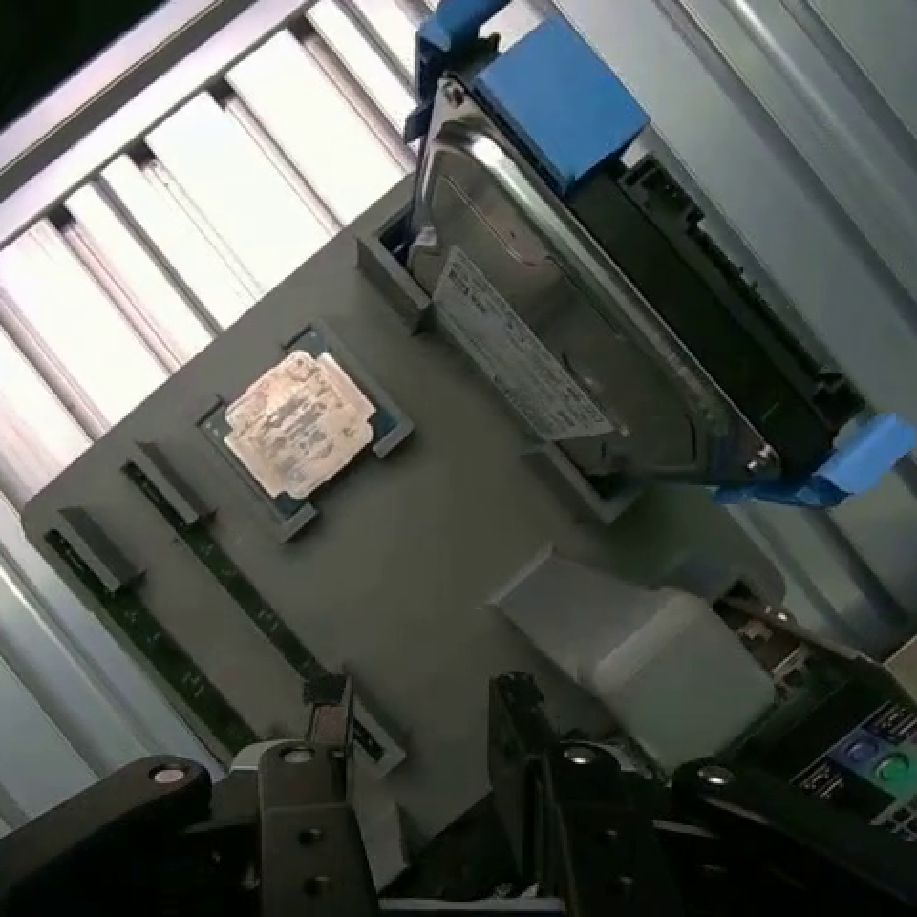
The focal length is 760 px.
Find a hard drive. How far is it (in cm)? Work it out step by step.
Pixel: (591, 300)
Opposite edges: (433, 113), (755, 482)
Size in the image = √((755 - 433)² + (482 - 113)²) = 490 px
True size ≈ 9.8 cm
Distance from the camera = focal length · true size / size in the image = 760 · 9.8 / 490 = 15.2 cm
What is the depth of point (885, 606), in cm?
29.1
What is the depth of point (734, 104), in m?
0.291
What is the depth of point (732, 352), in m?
0.137
